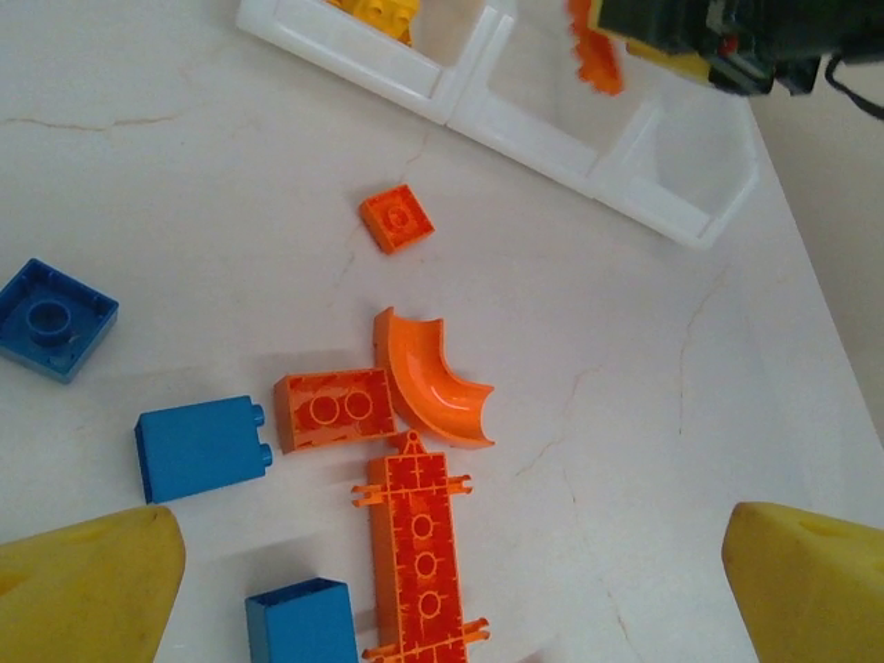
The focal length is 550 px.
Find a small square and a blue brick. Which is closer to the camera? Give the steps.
Small square: at (397, 221), depth ~ 30.3 cm
Blue brick: at (57, 318), depth ~ 19.5 cm
Comparison: 19.5 < 30.3
Answer: blue brick
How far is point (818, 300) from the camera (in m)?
0.58
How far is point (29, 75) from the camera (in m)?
0.23
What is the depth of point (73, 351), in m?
0.20
